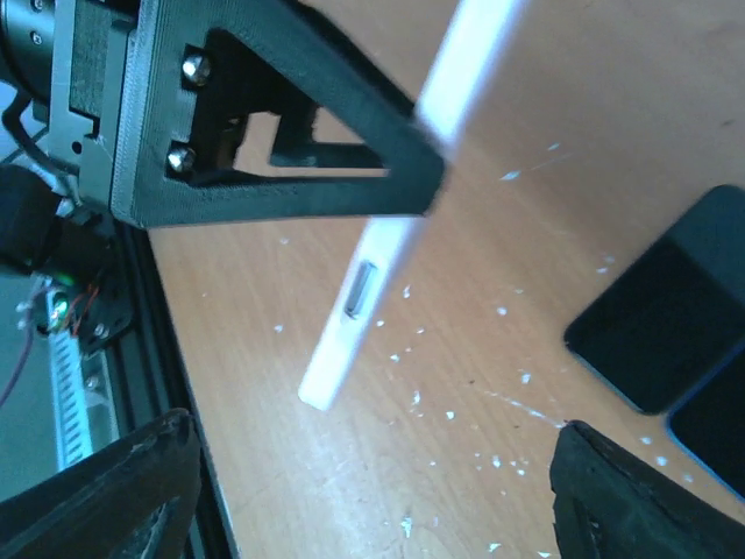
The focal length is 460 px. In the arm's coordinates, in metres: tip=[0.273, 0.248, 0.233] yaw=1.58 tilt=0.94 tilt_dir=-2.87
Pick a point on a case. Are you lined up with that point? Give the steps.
Case: pixel (384, 246)
Where the gripper would land if it went straight down: (501, 462)
Error right in the picture ~ -0.005 m
Error up in the picture ~ 0.053 m
Picture right, in the arm's axes = (cos(yaw), sin(yaw)) = (cos(1.58), sin(1.58)) = (-0.009, 1.000)
Picture up, in the arm's axes = (-sin(yaw), cos(yaw)) = (-1.000, -0.009)
Move = error right * picture right + error up * picture up = -0.005 * (-0.009, 1.000) + 0.053 * (-1.000, -0.009) = (-0.053, -0.005) m
New position = tip + move = (0.273, 0.248) + (-0.053, -0.005) = (0.220, 0.243) m
Distance to move = sqrt((-0.053)**2 + (-0.005)**2) = 0.053 m
Lined up (within 0.02 m)? 0.053 >= 0.02, so no
